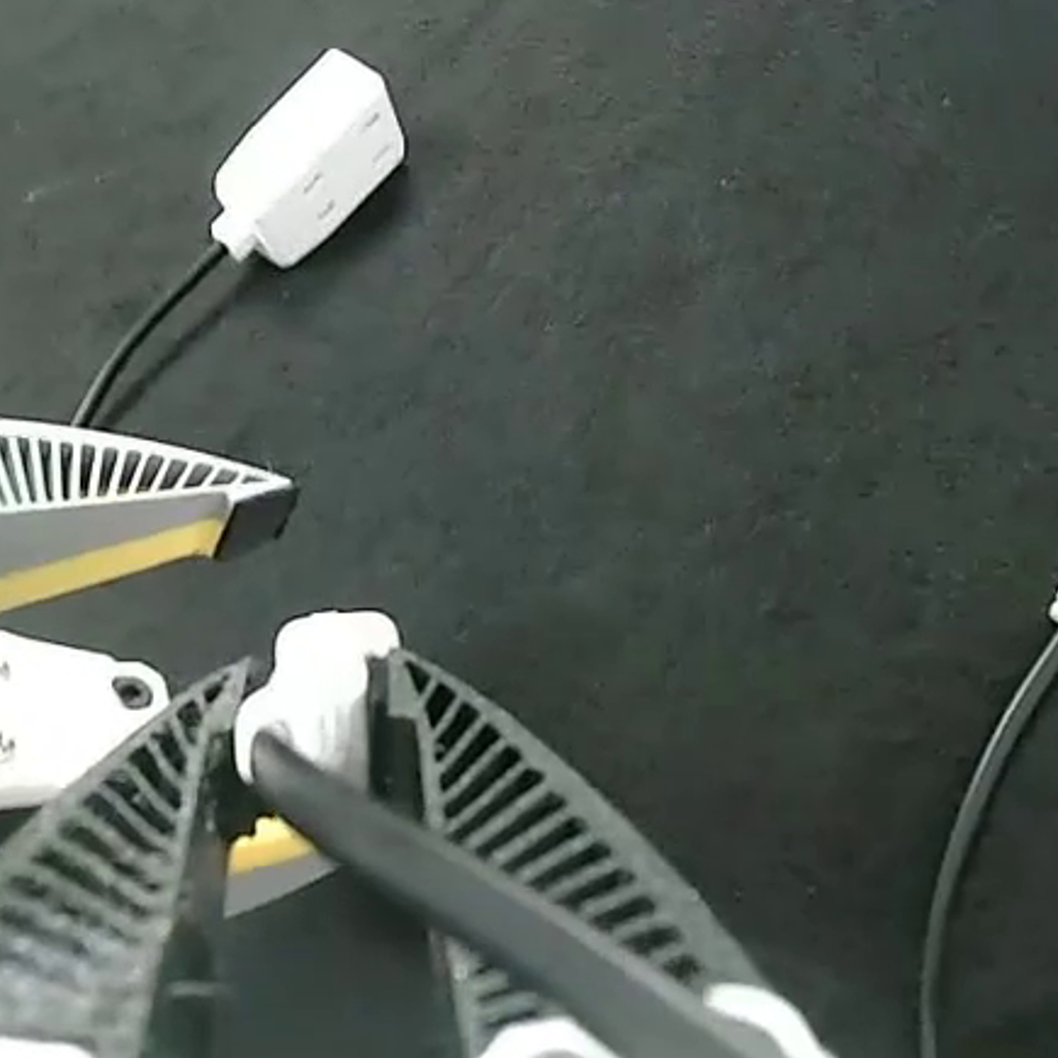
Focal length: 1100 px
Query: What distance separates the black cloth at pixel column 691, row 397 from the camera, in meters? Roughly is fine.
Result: 0.25 m
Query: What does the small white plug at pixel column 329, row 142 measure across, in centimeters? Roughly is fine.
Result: 3 cm
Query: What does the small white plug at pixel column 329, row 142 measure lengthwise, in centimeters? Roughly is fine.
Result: 6 cm
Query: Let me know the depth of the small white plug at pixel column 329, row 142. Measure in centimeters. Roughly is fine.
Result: 28 cm
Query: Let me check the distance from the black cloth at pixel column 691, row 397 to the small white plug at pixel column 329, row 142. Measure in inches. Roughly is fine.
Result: 5 in
